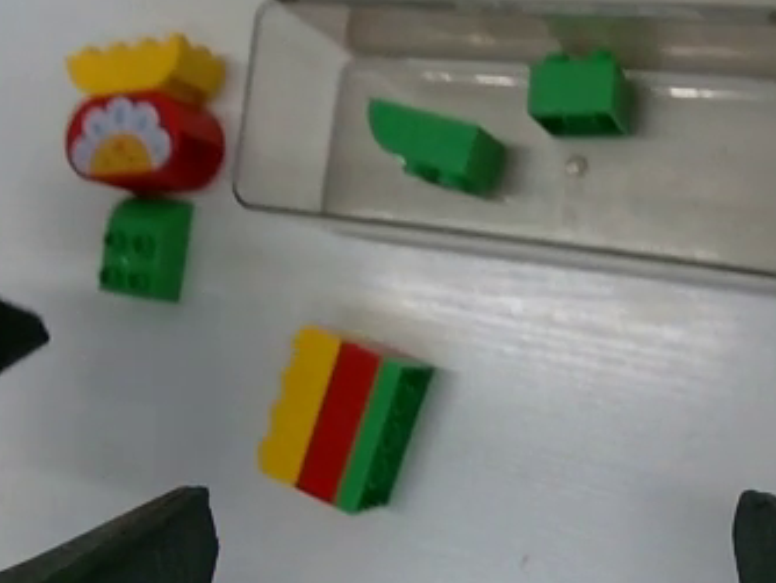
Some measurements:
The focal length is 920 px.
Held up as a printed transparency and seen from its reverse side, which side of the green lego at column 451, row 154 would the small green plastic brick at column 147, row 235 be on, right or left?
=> right
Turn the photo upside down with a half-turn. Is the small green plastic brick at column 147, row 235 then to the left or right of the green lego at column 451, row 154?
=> right
